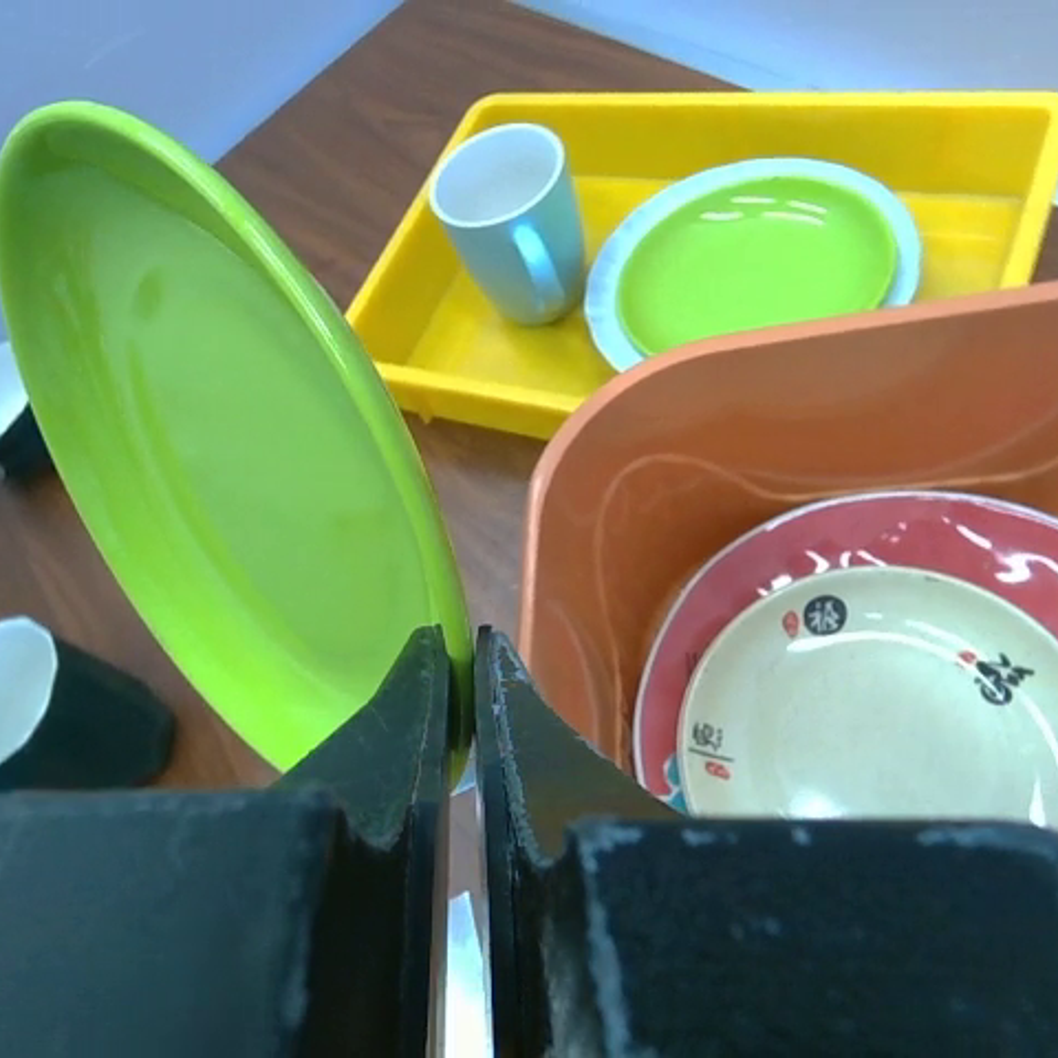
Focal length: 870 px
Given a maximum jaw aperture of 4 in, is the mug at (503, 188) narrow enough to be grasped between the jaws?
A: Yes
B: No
A: Yes

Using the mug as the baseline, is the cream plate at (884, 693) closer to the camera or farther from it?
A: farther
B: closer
B: closer

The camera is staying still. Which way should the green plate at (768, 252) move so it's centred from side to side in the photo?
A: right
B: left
B: left

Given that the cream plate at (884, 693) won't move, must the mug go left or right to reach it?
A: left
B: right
B: right

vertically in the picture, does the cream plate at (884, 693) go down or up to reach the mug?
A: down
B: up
B: up

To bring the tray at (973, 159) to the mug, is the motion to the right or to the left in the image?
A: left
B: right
A: left

